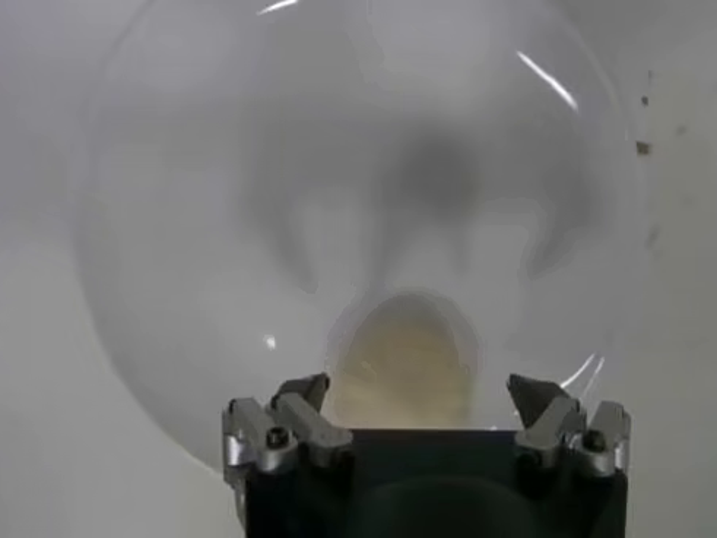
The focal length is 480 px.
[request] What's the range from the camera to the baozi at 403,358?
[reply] Around 28.5 centimeters
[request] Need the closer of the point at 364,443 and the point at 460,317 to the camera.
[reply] The point at 364,443
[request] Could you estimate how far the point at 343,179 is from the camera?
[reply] Around 27.9 centimeters
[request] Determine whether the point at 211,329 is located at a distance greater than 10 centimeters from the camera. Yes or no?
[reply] Yes
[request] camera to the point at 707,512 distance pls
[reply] Around 29.8 centimeters
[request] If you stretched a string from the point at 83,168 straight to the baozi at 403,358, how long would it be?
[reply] Around 20.0 centimeters
